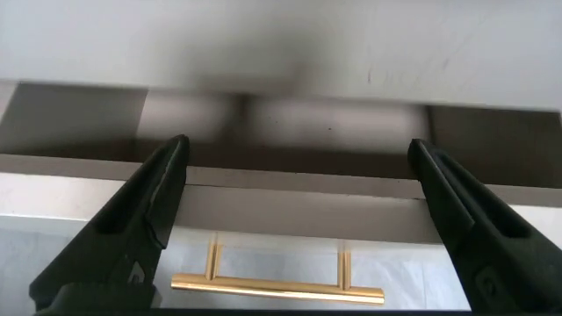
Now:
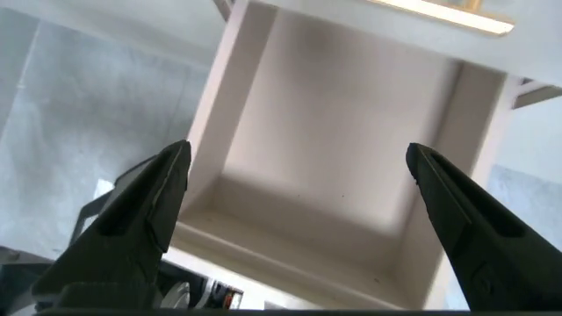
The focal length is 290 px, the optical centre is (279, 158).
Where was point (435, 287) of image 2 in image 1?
out of view
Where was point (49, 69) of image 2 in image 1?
out of view
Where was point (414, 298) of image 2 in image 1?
out of view
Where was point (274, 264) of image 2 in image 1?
out of view
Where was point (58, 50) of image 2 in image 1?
out of view
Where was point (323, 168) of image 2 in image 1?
out of view
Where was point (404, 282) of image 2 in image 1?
out of view
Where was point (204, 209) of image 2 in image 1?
out of view
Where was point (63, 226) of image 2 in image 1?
out of view
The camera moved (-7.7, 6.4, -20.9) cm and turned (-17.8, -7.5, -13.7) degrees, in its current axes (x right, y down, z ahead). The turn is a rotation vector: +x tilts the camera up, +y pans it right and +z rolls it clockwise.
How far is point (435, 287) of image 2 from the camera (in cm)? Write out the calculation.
Same point in image 1: out of view, so can't triangulate
Depth by eye ≈ 32.9 cm
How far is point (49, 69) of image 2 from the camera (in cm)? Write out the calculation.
Same point in image 1: out of view, so can't triangulate
Depth by eye ≈ 97.6 cm
